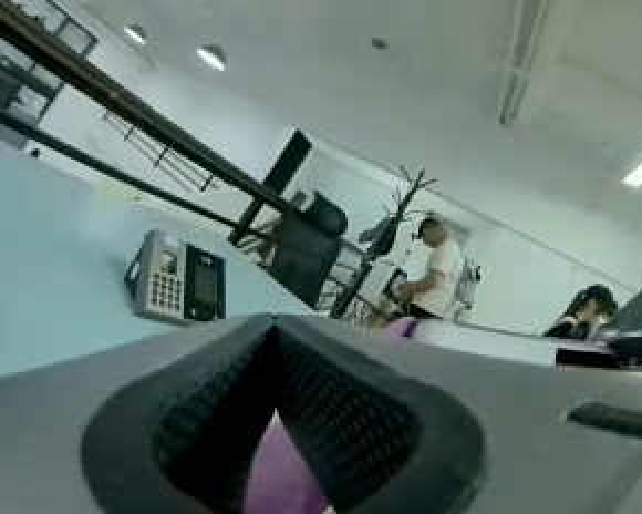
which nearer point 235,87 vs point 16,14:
Point 16,14
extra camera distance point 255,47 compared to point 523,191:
0.67 meters
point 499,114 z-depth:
3.97 meters
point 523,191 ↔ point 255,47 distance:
4.69 meters
